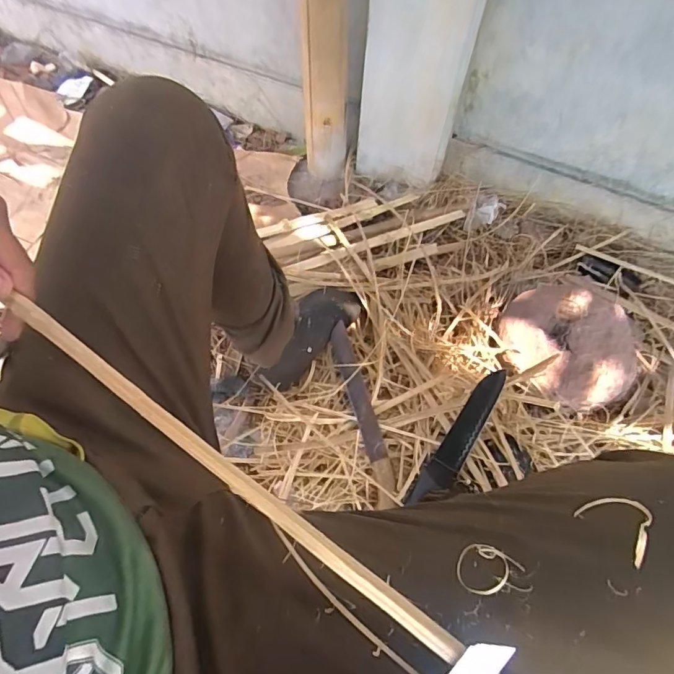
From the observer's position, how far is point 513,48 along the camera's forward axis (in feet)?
2.522

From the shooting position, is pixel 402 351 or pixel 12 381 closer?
pixel 12 381

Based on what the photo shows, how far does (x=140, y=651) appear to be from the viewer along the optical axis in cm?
24.0

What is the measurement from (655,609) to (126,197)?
0.437 meters

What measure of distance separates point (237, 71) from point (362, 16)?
14.30 inches

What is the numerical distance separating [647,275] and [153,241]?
0.889m

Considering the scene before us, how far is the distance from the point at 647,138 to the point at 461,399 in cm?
54.4

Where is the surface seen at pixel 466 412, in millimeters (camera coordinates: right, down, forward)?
(191, 111, 684)

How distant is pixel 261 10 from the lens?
0.876 meters

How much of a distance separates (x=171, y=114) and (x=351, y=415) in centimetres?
47.6

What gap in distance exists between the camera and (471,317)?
784 millimetres

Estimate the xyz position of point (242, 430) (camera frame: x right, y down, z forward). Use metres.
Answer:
(-0.148, 0.147, 0.727)

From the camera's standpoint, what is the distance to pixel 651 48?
0.681 m

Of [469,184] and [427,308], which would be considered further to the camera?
[469,184]

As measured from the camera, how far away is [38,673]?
183 mm

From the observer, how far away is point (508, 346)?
0.750m

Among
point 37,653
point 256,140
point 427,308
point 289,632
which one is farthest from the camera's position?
point 256,140

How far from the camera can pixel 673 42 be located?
66.1cm

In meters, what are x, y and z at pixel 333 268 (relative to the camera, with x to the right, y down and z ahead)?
(-0.007, -0.132, 0.890)

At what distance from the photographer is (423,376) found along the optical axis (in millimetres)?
753

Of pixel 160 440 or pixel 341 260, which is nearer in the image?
pixel 160 440

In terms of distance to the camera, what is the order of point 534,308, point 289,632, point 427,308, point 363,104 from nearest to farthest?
point 289,632
point 534,308
point 427,308
point 363,104

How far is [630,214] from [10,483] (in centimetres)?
102.2
